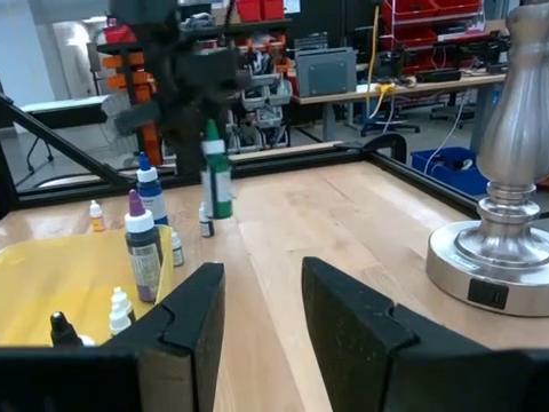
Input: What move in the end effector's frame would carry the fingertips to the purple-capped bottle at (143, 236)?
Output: left by 9.2 centimeters, down by 9.3 centimeters and forward by 22.4 centimeters
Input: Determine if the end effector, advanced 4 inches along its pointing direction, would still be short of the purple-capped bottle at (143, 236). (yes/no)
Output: yes
